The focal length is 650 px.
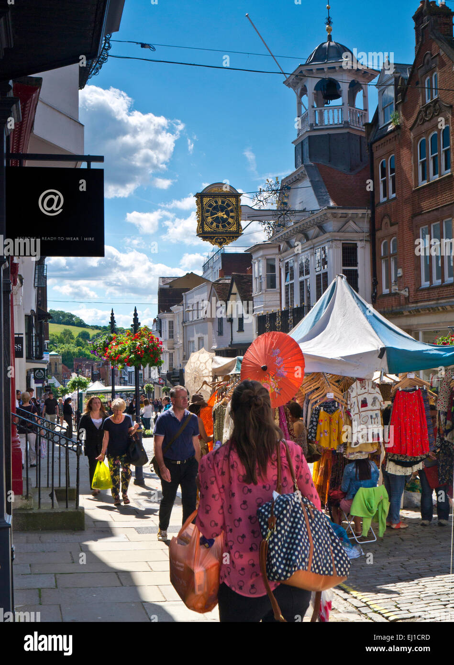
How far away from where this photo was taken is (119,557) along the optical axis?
7.21 metres

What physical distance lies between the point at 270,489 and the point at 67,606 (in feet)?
9.47

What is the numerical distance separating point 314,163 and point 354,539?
84.5 ft

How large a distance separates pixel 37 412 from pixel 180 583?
1666 centimetres

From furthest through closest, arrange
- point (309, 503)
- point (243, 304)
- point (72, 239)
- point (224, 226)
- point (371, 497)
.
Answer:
point (243, 304) → point (224, 226) → point (371, 497) → point (72, 239) → point (309, 503)

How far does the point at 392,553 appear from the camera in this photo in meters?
7.67

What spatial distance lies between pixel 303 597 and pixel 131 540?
508 cm

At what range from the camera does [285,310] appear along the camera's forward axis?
109 ft

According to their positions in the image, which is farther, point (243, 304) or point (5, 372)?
point (243, 304)

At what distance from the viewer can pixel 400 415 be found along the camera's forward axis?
9023 millimetres

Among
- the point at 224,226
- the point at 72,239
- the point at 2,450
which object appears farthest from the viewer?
the point at 224,226

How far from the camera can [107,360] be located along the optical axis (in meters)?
16.5

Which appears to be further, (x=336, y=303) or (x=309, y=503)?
(x=336, y=303)

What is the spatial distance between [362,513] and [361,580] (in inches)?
51.3

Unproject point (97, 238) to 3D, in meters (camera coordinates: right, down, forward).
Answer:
(-1.13, -0.83, 5.65)

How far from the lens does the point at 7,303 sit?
5133mm

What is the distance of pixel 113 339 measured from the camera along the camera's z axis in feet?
54.9

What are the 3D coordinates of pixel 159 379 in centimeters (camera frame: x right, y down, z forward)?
(-798, 554, 7606)

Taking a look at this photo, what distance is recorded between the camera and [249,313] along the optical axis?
159ft

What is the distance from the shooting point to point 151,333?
55.0ft

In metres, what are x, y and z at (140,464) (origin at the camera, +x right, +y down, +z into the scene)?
(-1.44, 2.20, 10.80)

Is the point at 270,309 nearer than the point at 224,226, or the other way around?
the point at 224,226

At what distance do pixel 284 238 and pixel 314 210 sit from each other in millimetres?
4373
